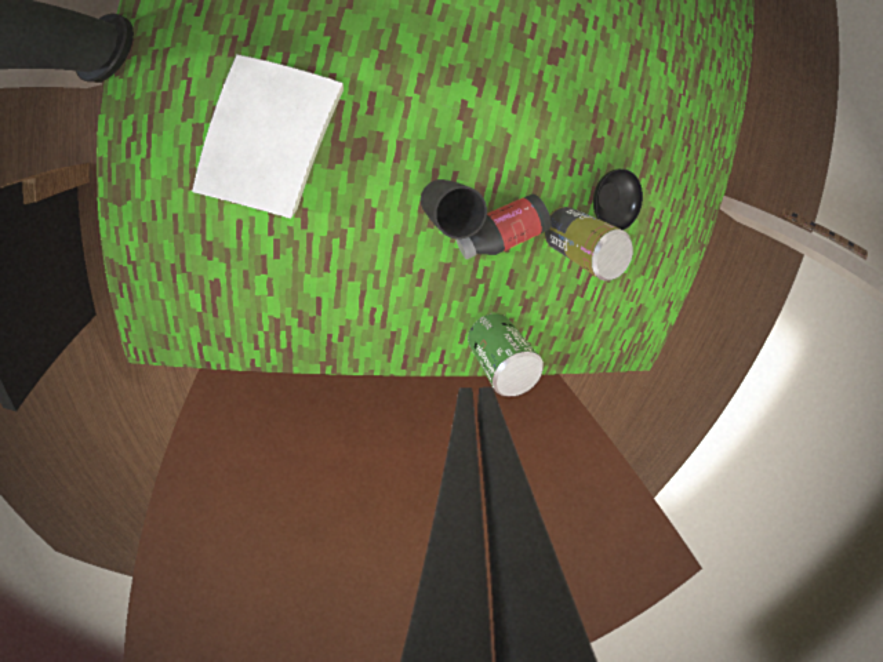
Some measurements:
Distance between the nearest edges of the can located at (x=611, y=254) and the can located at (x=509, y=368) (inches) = 4.9
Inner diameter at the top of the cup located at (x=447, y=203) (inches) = 2.0
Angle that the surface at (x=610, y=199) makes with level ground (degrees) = 1
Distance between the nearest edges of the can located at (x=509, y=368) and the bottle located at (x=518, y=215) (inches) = 4.1
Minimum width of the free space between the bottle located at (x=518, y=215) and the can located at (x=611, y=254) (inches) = 0.5
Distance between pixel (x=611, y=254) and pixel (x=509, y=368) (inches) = 7.5
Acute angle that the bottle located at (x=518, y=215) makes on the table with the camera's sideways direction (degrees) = 23
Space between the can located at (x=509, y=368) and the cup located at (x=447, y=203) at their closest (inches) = 6.2
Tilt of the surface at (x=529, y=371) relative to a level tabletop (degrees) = 0
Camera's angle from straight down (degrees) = 35
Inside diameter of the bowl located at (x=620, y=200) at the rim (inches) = 3.7
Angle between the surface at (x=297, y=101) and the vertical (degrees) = 90
